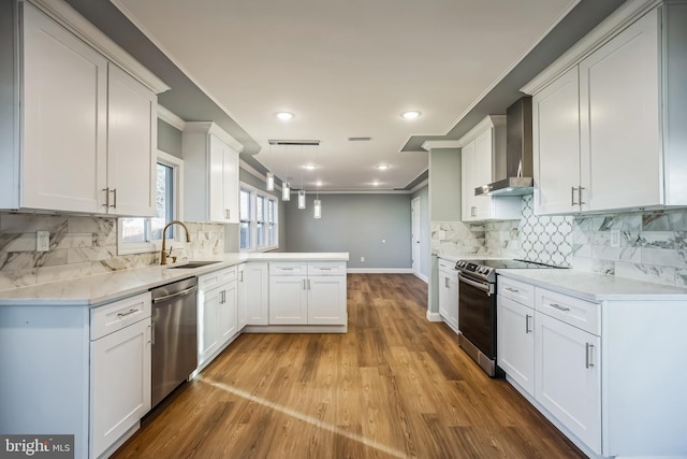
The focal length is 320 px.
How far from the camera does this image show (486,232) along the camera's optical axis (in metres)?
4.25

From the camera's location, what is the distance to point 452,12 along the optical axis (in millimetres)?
1754

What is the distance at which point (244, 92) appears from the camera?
2736 millimetres

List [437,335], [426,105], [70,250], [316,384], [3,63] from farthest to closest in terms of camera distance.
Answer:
[437,335], [426,105], [316,384], [70,250], [3,63]

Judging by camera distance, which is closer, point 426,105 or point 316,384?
point 316,384

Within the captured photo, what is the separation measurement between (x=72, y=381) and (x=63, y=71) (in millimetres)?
1578

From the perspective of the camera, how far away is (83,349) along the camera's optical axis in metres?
1.54

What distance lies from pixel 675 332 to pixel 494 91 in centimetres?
206

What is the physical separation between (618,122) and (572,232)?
1118mm

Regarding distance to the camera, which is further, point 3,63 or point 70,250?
point 70,250

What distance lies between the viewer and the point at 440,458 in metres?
1.73

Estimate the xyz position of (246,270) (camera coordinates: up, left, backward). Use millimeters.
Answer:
(-476, 1133, -3717)

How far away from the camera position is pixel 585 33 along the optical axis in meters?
1.93

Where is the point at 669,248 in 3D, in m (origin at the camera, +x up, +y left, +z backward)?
(-0.11, -1.89, -1.85)

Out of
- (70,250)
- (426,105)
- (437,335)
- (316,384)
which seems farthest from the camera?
(437,335)

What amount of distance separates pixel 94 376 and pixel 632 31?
10.8ft

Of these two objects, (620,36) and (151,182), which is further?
(151,182)

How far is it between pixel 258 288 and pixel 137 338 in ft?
6.03

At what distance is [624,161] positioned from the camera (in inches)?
69.9

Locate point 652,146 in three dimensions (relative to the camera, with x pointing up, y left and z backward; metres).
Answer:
(0.42, -1.55, -1.60)

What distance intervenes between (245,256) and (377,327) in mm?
1873

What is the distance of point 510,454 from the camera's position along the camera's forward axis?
1.76m

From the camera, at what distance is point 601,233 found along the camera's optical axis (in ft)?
7.76
